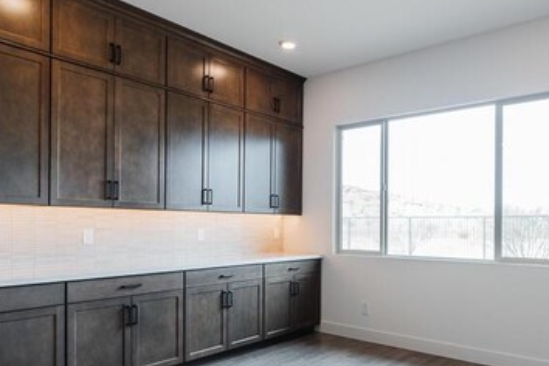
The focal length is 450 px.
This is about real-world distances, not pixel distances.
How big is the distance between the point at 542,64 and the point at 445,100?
2.75 ft

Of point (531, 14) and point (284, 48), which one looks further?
point (284, 48)

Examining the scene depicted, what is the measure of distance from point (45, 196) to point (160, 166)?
0.93 m

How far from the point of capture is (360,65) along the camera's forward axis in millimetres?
4779

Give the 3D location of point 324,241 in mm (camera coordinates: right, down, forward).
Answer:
(585, 664, 4937)

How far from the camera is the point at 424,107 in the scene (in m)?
4.21

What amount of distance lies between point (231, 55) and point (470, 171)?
2538mm

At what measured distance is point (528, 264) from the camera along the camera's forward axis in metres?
3.40

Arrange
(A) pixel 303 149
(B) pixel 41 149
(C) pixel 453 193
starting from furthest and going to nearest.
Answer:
1. (A) pixel 303 149
2. (C) pixel 453 193
3. (B) pixel 41 149

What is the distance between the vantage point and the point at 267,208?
480cm

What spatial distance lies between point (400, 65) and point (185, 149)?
2.24 m

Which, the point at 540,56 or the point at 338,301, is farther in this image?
the point at 338,301

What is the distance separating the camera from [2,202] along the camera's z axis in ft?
9.99

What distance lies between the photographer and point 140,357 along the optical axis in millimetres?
3316

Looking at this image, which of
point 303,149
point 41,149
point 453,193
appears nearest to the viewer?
point 41,149

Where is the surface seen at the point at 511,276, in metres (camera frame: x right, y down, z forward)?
(1.98, 0.78, 3.46)

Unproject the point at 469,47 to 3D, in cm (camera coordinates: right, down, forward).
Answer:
(175, -120, 392)

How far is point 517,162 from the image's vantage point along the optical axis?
361 cm

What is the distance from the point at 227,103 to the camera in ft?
14.7

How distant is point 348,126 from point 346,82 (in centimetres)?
46

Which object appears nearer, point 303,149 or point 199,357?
point 199,357

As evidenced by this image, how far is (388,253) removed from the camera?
175 inches

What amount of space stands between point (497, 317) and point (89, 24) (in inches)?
155
